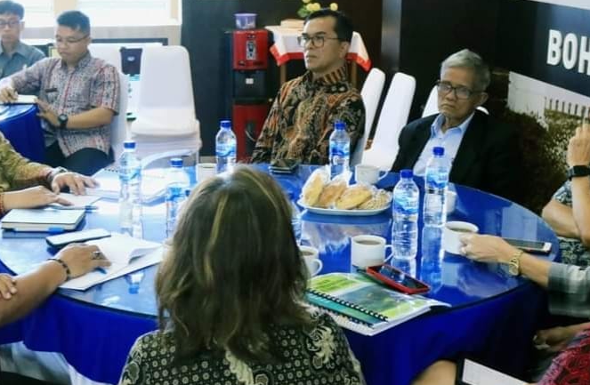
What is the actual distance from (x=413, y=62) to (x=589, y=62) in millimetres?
1296

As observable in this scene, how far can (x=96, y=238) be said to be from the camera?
2529mm

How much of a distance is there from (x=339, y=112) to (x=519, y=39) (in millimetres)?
2086

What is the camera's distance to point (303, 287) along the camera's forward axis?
165 centimetres

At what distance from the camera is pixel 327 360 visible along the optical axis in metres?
1.61

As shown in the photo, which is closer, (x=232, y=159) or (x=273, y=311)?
(x=273, y=311)

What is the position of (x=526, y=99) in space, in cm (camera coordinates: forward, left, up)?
(535, -141, 57)

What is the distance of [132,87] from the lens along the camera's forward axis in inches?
286

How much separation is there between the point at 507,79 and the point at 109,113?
2.51 metres

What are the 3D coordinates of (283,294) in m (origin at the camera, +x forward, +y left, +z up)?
(1.58, 0.02, -0.19)

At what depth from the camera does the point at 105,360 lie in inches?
82.1

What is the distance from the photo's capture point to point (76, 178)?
3.14 meters

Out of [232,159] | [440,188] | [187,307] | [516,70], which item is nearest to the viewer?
[187,307]

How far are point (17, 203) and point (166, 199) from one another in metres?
0.51

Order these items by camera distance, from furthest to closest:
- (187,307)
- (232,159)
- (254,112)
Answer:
(254,112)
(232,159)
(187,307)

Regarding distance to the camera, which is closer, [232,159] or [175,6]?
[232,159]

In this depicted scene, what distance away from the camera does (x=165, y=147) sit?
19.4 ft

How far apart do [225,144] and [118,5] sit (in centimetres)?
517

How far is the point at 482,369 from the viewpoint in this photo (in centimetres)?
212

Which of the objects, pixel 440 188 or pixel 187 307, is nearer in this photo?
pixel 187 307

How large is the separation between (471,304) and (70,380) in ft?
3.72

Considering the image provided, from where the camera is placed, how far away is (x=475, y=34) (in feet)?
18.6

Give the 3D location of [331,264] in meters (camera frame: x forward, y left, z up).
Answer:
(2.41, -0.10, -0.20)
